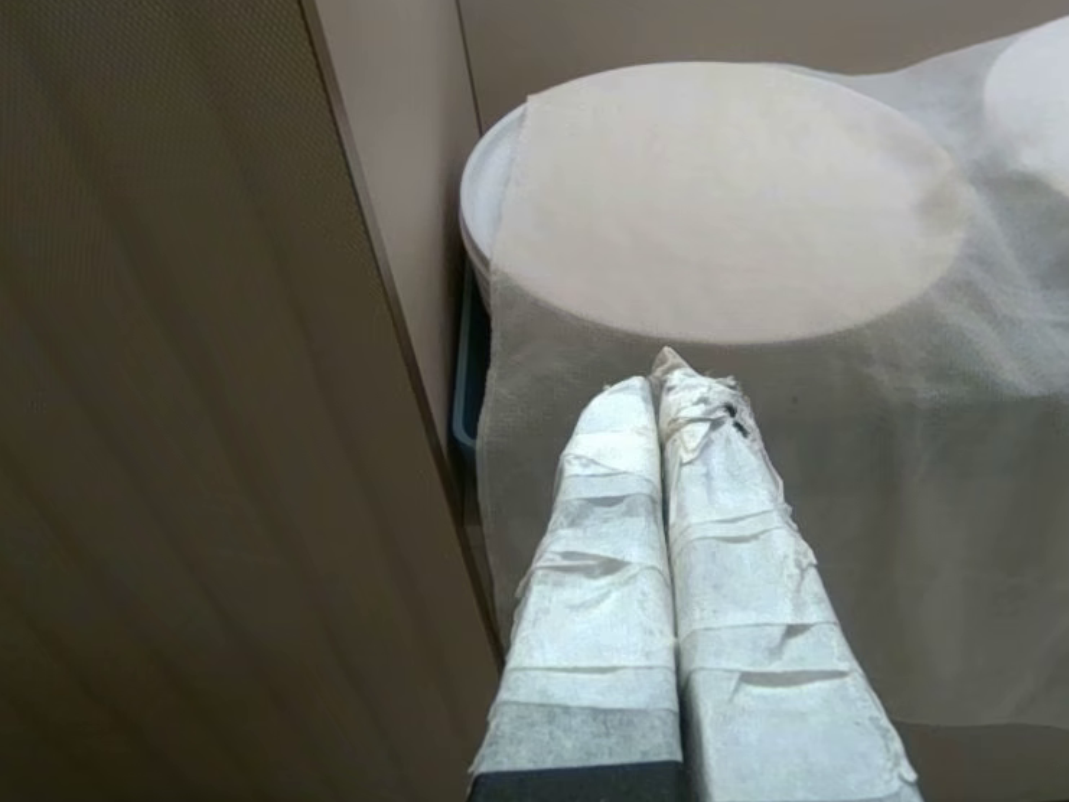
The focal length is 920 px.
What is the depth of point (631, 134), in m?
0.44
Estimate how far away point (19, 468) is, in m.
0.42
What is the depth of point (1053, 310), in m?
0.38
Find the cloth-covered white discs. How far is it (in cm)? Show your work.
Position in the image: (723, 196)
Opposite edges: (507, 186), (969, 221)
Apparent span = sqrt((969 - 507)^2 + (221 - 186)^2) = 463 px
Real span ≈ 20.7 cm
Depth = focal length * real span / apparent span = 920 * 20.7 / 463 = 41.1 cm
